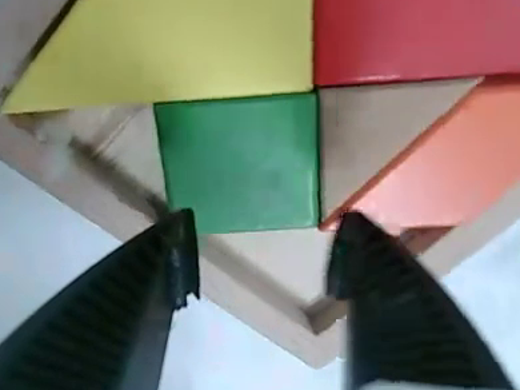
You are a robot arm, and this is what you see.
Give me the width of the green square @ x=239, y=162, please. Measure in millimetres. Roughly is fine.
Approx. 40 millimetres.
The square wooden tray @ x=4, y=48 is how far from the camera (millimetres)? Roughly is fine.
Approx. 143 millimetres.
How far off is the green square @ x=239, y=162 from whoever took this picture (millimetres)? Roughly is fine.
Approx. 155 millimetres.
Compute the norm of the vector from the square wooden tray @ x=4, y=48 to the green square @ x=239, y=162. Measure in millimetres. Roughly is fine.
Approx. 63 millimetres.
